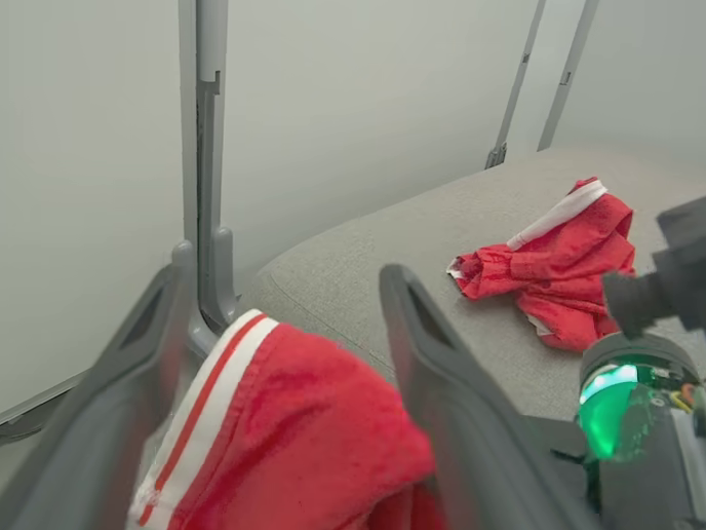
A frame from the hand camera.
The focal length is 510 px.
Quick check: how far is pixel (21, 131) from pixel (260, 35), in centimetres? It comes to 37 centimetres.
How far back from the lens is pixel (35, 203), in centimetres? 56 centimetres.
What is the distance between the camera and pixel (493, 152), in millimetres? Looks like 1607 millimetres.
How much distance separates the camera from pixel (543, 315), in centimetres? 47 centimetres or so.
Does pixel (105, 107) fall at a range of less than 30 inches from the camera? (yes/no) yes
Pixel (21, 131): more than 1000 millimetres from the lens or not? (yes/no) no
